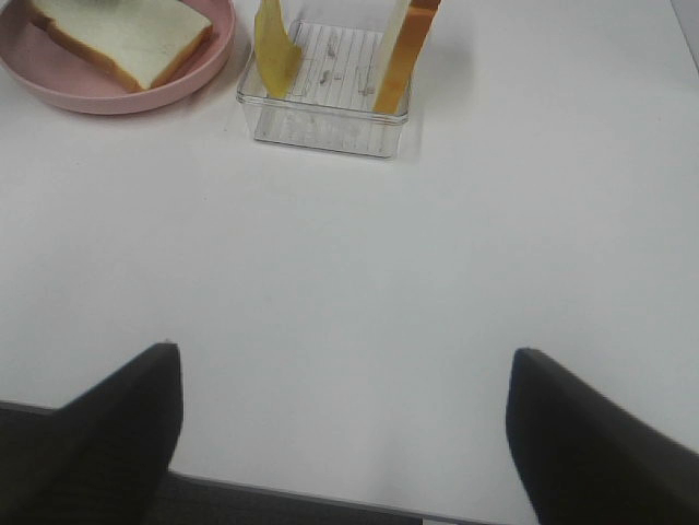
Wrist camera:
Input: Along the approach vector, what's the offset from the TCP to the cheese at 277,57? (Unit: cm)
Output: 39.6
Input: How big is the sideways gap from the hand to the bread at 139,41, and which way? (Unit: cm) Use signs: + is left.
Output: 17.1
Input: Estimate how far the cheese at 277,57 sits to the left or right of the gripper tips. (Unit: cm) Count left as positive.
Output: 5.4
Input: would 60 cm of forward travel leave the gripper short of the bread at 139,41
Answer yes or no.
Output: No
